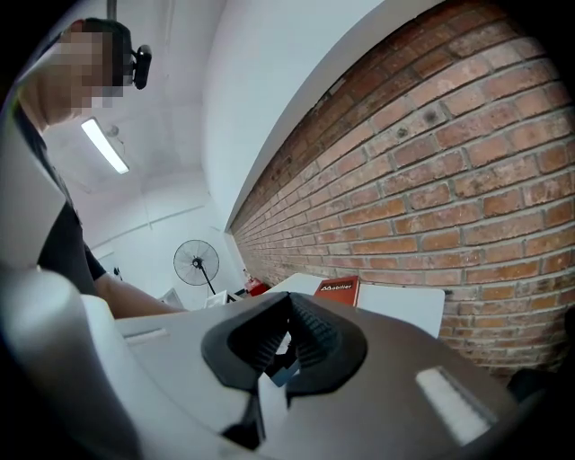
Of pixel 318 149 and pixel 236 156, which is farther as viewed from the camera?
pixel 236 156

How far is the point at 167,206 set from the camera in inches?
89.12

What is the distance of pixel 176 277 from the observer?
7.146 feet

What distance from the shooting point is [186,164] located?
2455mm

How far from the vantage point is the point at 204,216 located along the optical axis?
262.9 centimetres

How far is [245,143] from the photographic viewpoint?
62.0cm

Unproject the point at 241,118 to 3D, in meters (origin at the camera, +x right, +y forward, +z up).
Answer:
(-0.254, 0.573, 0.574)

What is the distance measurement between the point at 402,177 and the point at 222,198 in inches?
69.51

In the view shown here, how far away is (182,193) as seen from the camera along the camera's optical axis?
2.448 meters

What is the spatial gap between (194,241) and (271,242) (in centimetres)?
180.7

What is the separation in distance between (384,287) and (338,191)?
1.296 feet

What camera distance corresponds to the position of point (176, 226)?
232.3 cm

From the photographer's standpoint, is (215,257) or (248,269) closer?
(215,257)

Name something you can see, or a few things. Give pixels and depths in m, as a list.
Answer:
- fan (197, 260): 2.044 m

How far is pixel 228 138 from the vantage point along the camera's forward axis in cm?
81.1

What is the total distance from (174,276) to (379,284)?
10.656 ft

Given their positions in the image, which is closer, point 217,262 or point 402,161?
point 402,161

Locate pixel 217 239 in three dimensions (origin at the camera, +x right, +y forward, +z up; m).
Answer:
(-1.540, 2.699, -0.245)
